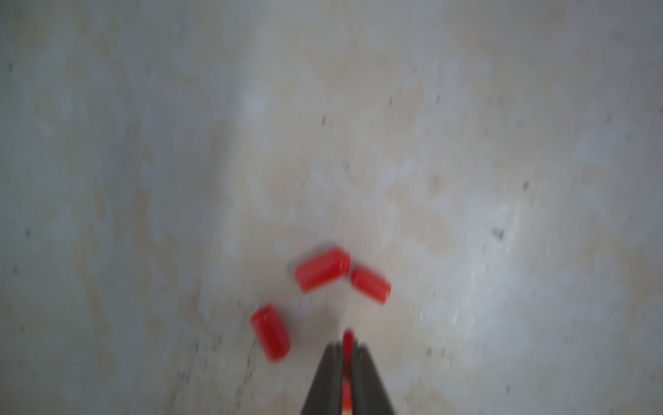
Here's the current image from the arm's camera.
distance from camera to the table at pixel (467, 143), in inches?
3.6
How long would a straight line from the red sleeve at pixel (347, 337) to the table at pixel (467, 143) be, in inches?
3.6
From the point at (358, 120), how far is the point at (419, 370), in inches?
4.2
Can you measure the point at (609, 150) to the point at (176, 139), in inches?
6.8
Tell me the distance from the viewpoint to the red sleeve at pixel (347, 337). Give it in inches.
4.1
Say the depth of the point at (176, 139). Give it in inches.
3.9
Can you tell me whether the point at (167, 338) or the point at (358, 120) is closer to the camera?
point at (358, 120)
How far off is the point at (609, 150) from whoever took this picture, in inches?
3.4
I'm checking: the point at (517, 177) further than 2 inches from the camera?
yes
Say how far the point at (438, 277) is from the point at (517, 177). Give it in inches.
1.9
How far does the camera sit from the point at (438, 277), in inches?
3.9
